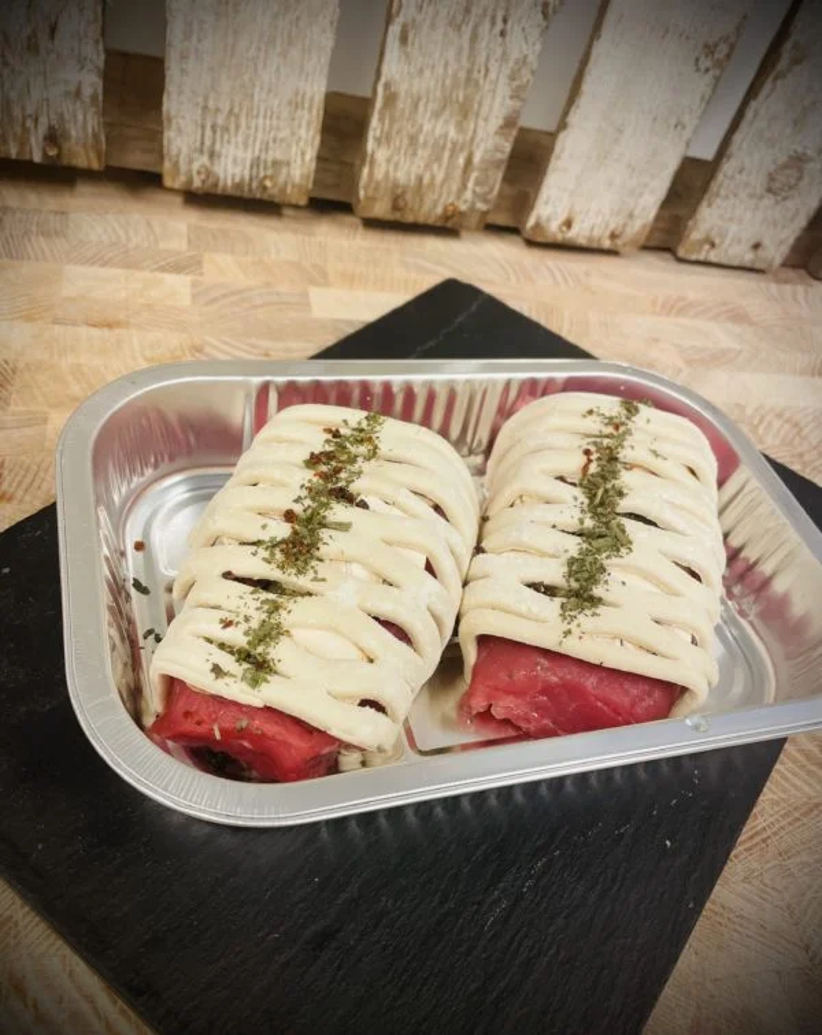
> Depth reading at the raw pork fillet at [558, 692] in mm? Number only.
382
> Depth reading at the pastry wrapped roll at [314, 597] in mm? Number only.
359
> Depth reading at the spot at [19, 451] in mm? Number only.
469
